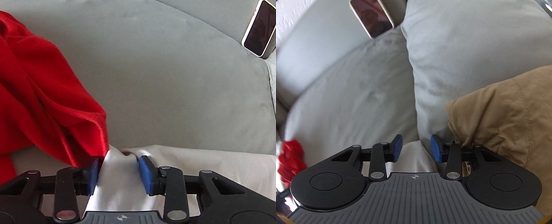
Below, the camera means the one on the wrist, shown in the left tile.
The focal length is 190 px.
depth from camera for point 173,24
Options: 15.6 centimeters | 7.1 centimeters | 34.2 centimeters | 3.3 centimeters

34.2 centimeters

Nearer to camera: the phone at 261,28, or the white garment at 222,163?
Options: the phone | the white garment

the white garment

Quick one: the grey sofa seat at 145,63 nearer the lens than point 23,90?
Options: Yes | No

No

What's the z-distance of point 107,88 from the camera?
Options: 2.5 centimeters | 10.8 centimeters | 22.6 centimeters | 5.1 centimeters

22.6 centimeters

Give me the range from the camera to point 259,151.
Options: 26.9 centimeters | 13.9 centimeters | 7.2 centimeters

26.9 centimeters

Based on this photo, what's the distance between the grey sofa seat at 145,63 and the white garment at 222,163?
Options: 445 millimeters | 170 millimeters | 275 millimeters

170 millimeters

